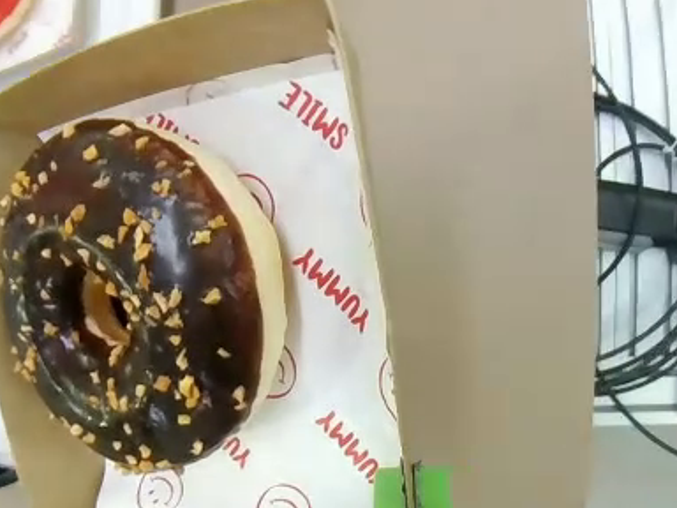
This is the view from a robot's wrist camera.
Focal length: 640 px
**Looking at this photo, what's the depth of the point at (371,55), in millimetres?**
Looks like 360 mm.

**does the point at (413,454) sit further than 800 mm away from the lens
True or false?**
false

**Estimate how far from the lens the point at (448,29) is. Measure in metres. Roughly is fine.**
It's about 0.35 m away.

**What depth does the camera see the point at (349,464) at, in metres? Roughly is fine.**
Around 0.19 m.

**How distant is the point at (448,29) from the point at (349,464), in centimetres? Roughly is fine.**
Straight line: 26 cm.

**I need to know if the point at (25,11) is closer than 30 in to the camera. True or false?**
true

